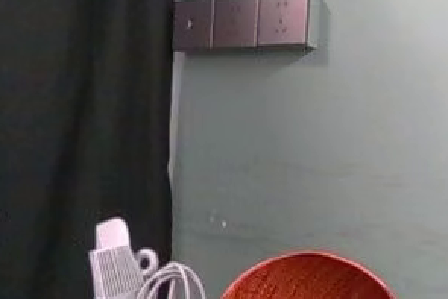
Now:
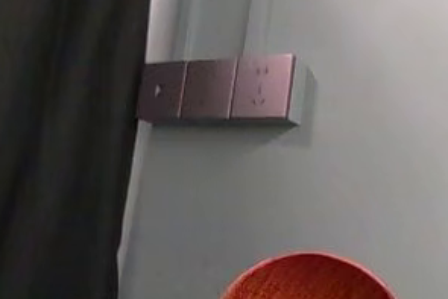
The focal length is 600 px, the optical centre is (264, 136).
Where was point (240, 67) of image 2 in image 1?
[262, 1]
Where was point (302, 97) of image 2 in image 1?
[318, 25]
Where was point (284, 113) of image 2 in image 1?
[304, 39]
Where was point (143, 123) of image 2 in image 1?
[178, 53]
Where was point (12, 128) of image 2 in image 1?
[73, 68]
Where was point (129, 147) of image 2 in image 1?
[169, 75]
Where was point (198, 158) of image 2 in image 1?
[229, 81]
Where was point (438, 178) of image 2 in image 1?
[435, 87]
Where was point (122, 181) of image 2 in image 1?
[166, 105]
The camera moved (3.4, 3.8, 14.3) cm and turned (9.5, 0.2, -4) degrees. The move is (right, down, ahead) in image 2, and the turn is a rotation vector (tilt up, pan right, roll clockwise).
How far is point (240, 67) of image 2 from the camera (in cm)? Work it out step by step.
In image 1: (262, 1)
Lens distortion: small
With the camera's turn undone = (262, 1) rotated by (-9.5, -0.2, 4) degrees = (266, 103)
Parallax in y = 103 - 67 = 36 px
Pixels from centre = 103 - 136 = -33 px
Depth = (focal length * move down - pixels from centre * move ahead) / parallax = (600 * 3.8 - (-33) * 14.3) / 36 = (2280 - (-471.9)) / 36 = 2751.9 / 36 = 76.4 cm
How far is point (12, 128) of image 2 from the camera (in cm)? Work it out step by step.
In image 1: (73, 68)
Lens distortion: small
With the camera's turn undone = (73, 68) rotated by (-9.5, -0.2, 4) degrees = (74, 155)
Parallax in x = 74 - 12 = 62 px
Pixels from centre = 74 - 264 = -190 px
Depth = (focal length * move right - pixels from centre * move ahead) / parallax = (600 * 3.4 - (-190) * 14.3) / 62 = (2040 - (-2717)) / 62 = 4757 / 62 = 76.7 cm
